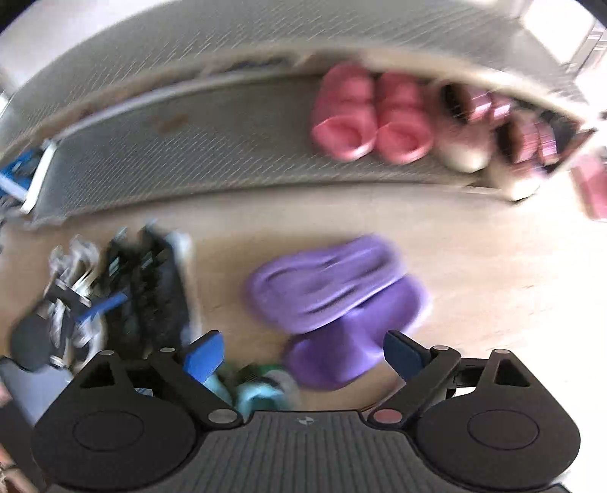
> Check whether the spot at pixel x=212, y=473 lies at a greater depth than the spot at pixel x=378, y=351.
No.
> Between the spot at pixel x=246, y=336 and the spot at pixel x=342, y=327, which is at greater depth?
The spot at pixel x=246, y=336.
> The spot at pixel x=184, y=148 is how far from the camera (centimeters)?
Roughly 46.9 cm.
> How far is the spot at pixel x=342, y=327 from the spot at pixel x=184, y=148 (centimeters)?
Roughly 42.8 cm.
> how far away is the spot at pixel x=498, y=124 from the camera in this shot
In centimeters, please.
Roughly 35.5 cm.
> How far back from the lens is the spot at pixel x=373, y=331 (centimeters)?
Roughly 39.4 cm.
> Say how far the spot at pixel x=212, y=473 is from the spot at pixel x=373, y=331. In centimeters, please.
Roughly 37.7 cm.
